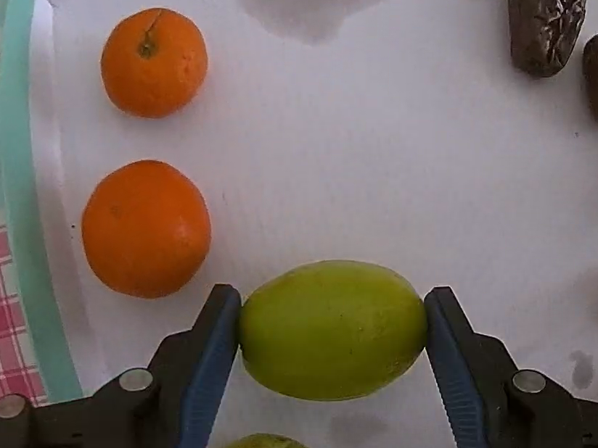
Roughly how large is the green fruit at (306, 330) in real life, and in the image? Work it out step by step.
Actual span ≈ 4.7 cm
Endpoints: (239, 330), (425, 330)
Span in pixels = 425 − 239 = 186 px
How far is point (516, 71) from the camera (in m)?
0.166
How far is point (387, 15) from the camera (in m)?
0.166
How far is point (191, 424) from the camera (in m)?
0.070
